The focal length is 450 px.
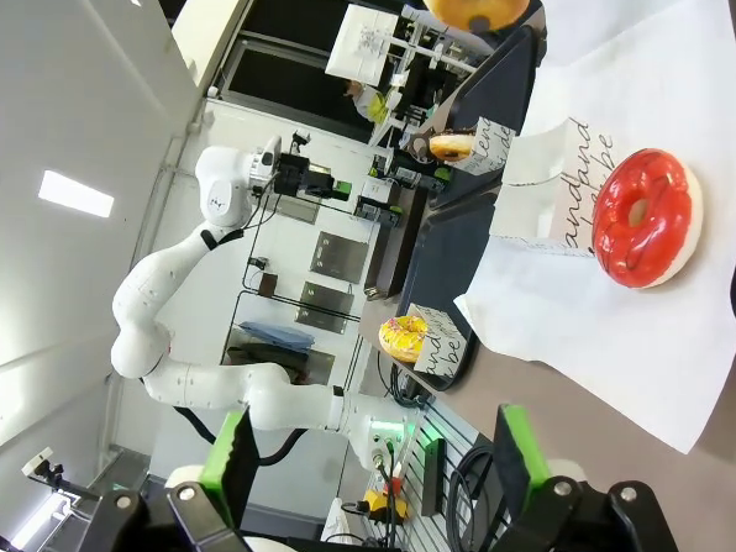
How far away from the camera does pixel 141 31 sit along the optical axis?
9.277 ft

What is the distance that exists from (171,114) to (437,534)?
13.997 feet

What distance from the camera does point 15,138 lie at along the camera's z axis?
6.410 ft

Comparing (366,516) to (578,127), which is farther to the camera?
(366,516)

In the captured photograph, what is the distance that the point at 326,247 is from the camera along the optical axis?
15.276 ft

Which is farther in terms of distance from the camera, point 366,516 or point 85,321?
point 85,321

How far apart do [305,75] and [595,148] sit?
15.141 feet

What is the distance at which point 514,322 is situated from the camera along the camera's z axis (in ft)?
1.28

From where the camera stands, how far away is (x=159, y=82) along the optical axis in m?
3.42

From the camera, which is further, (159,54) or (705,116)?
(159,54)

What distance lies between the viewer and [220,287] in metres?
4.49

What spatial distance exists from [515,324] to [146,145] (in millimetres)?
4039

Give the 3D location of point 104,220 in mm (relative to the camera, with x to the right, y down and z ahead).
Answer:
(-2184, -472, 3251)

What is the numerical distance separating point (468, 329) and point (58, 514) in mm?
4291

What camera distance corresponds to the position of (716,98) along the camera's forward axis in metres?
0.21

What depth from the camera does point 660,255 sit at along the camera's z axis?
0.22 m

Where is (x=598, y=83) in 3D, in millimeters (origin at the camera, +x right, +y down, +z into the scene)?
(210, -177, 345)

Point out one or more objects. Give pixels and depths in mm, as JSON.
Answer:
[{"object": "red donut", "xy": [646, 219], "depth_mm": 227}]
